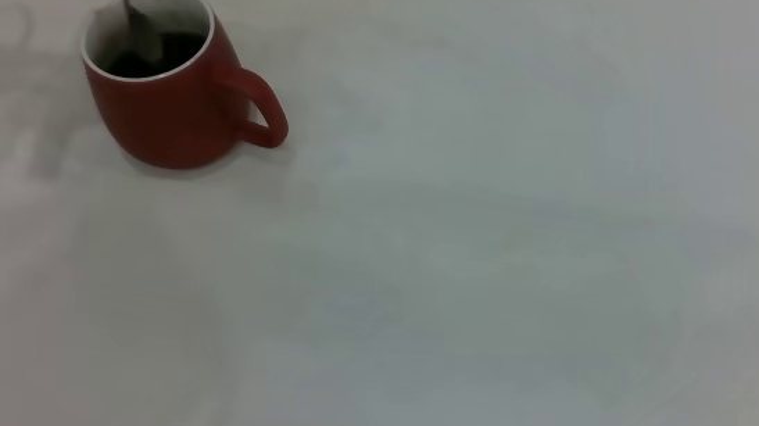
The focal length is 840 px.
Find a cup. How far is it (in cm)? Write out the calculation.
Pixel: (160, 83)
Opposite edges: (112, 135), (231, 46)
Size in pixels = √((231 − 112)² + (135 − 46)²) = 149 px
Actual size ≈ 9.5 cm
Depth = focal length × actual size ÷ size in pixels = 840 × 9.5 ÷ 149 = 53.6 cm
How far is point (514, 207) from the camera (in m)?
0.55
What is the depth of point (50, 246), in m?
0.54
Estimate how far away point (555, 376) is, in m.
0.49
